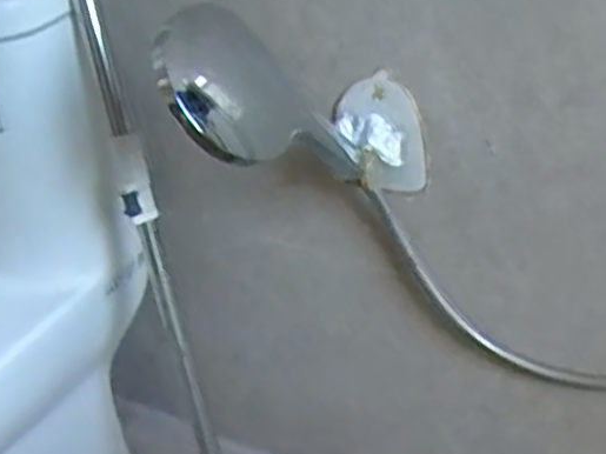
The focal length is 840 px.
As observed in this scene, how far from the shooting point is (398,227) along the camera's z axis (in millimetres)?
791

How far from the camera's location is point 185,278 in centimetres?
96.2

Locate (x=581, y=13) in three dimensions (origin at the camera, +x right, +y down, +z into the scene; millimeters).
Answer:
(206, -157, 619)

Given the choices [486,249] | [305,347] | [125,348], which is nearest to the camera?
[486,249]

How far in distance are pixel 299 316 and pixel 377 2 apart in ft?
1.256

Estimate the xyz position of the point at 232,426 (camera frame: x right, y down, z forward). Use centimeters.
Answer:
(-8.9, 25.2, 106.4)

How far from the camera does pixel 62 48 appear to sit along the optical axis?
0.748 m

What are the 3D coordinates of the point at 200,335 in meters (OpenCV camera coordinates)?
(-0.122, 0.130, 1.000)

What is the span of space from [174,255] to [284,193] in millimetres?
172

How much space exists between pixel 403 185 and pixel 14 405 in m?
0.400

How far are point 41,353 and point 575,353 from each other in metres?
0.484

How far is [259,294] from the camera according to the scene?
37.29 inches

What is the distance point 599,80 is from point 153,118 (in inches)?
17.44

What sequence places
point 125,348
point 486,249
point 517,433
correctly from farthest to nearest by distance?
point 125,348 > point 517,433 > point 486,249

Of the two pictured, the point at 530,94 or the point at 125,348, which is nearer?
the point at 530,94

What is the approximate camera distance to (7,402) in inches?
29.02

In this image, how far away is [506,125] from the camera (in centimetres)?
68.9

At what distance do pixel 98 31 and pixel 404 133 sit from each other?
0.294 m

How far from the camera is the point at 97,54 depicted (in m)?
0.770

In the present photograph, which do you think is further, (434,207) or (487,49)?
(434,207)

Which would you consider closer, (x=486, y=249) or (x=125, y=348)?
(x=486, y=249)

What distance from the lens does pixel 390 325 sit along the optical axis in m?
0.878

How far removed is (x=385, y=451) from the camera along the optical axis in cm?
99.9
